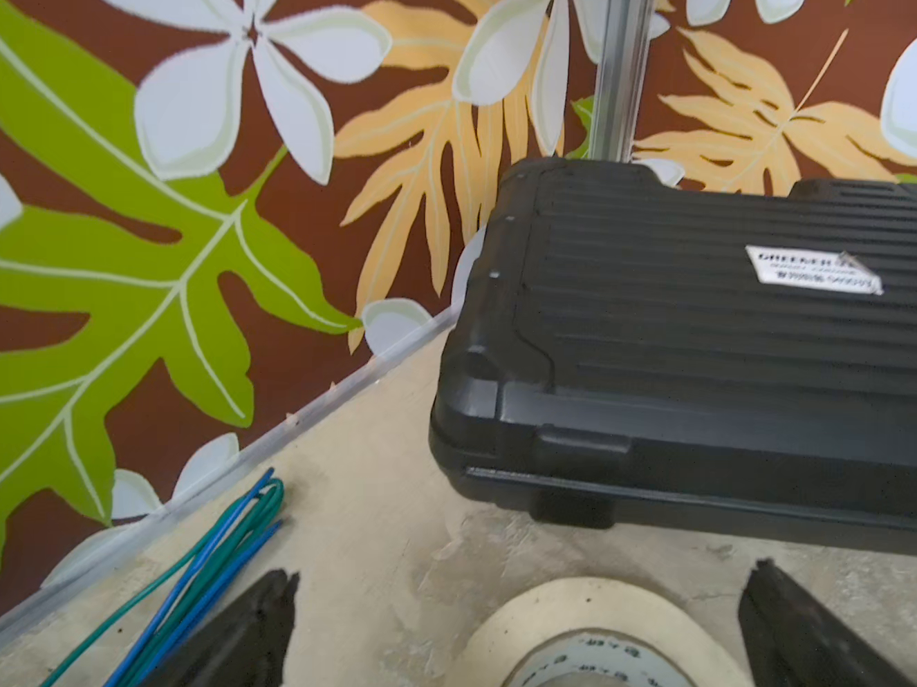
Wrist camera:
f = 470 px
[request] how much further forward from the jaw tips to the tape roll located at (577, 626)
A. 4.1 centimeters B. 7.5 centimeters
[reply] A.
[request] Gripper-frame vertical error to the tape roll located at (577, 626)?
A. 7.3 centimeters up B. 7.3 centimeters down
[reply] B.
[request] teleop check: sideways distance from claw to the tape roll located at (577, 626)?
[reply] 1.7 centimeters right
